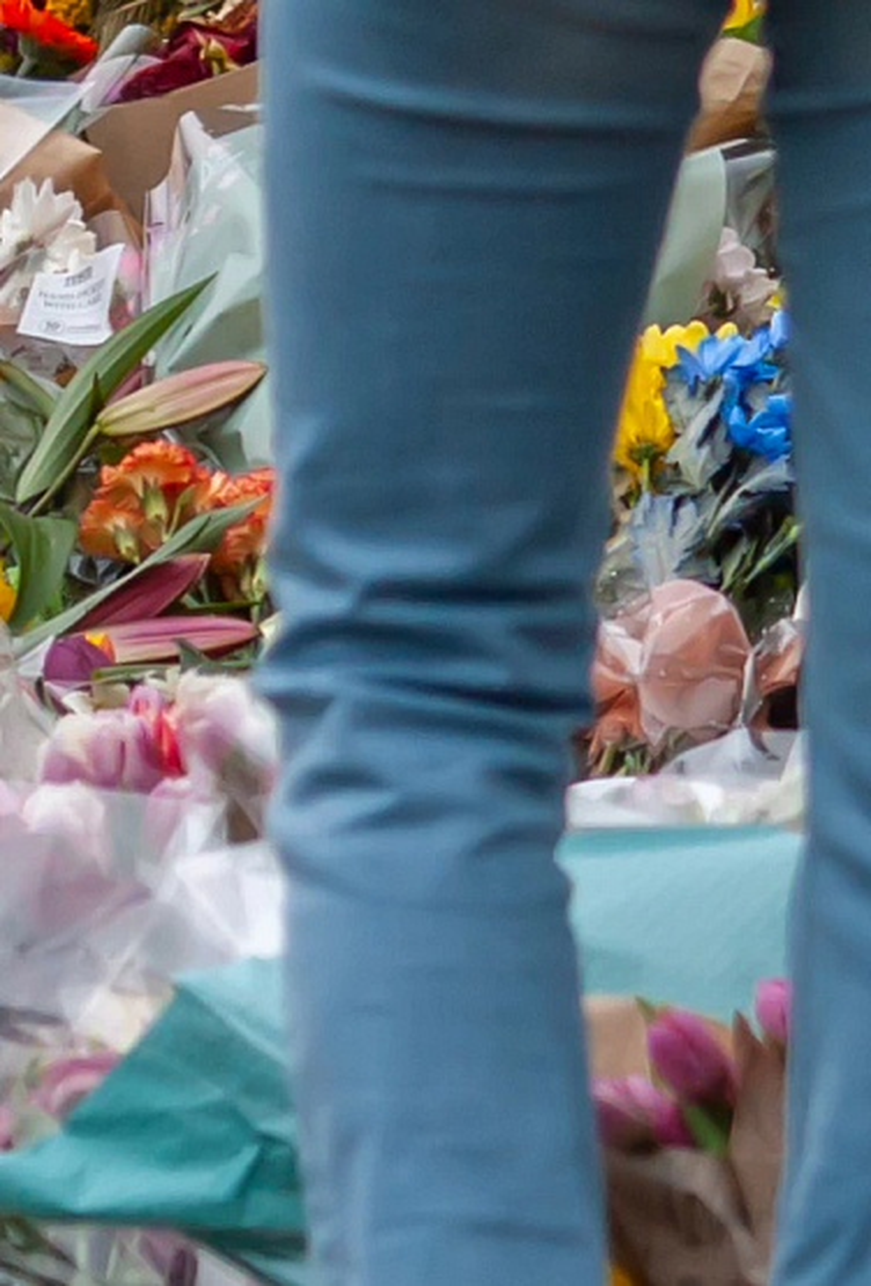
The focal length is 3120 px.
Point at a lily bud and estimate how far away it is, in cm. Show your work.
Pixel: (179, 399)
Endpoints: (96, 427), (265, 369)
Span in pixels = √((265 − 96)² + (427 − 369)²) = 179 px
Actual span ≈ 10.6 cm
Distance = focal length × actual span ÷ span in pixels = 3120 × 10.6 ÷ 179 = 184.8 cm
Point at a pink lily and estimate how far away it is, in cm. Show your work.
Pixel: (167, 638)
Endpoints: (63, 640), (255, 629)
Span in pixels = √((255 − 63)² + (640 − 629)²) = 192 px
Actual span ≈ 10.4 cm
Distance = focal length × actual span ÷ span in pixels = 3120 × 10.4 ÷ 192 = 169.0 cm
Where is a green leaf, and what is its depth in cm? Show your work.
Pixel: (174, 547)
Endpoints: (15, 649), (258, 501)
Span in pixels = √((258 − 15)² + (649 − 501)²) = 285 px
Actual span ≈ 15.9 cm
Distance = focal length × actual span ÷ span in pixels = 3120 × 15.9 ÷ 285 = 174.1 cm
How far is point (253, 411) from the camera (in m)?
1.86
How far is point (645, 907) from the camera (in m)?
1.25
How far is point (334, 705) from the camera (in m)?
1.03
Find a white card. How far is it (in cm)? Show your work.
Pixel: (72, 302)
Endpoints: (31, 337), (123, 249)
Span in pixels = √((123 − 31)² + (337 − 249)²) = 127 px
Actual span ≈ 8.1 cm
Distance = focal length × actual span ÷ span in pixels = 3120 × 8.1 ÷ 127 = 199.0 cm
